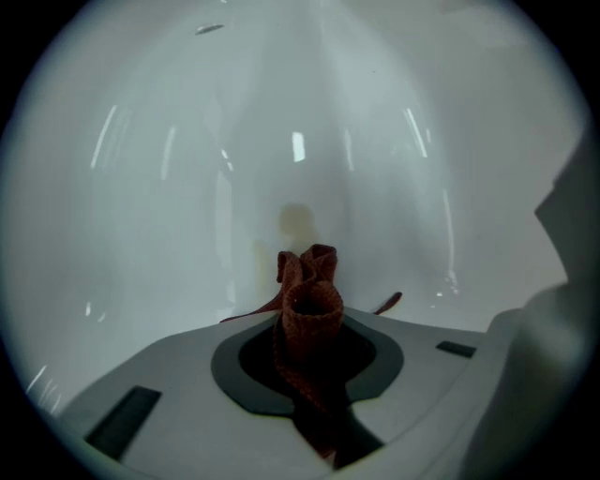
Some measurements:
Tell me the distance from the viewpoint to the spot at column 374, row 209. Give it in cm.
Approximately 10.9 centimetres
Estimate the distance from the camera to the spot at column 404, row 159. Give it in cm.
Approximately 10.7 centimetres
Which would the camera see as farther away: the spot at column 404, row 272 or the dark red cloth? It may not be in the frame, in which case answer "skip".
The spot at column 404, row 272
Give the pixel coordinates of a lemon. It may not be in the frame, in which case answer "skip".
skip
